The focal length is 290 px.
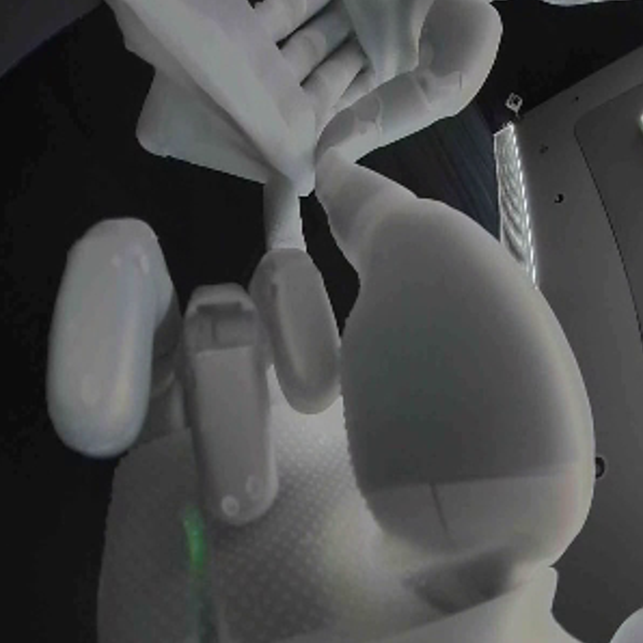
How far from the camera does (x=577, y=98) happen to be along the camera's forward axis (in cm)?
140.0

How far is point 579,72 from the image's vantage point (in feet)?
4.473

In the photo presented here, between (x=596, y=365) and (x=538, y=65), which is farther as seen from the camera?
(x=538, y=65)

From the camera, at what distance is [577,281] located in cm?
120.2

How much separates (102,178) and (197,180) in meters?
0.186

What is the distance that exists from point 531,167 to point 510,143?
426 mm

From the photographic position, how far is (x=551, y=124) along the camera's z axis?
1605mm

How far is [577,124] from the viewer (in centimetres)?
137.2

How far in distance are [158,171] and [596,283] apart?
6.101 feet

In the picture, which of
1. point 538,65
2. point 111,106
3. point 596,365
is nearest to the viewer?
point 111,106

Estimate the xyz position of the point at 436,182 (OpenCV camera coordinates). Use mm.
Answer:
(562, -535, 1266)

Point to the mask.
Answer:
[186,44]

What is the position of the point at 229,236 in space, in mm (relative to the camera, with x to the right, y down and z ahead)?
(-187, -134, 563)

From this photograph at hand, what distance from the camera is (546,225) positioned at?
58.03 inches

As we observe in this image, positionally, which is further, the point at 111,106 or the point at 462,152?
the point at 462,152

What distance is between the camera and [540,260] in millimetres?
1467

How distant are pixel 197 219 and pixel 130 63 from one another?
31.2 centimetres

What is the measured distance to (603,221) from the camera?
43.80 inches
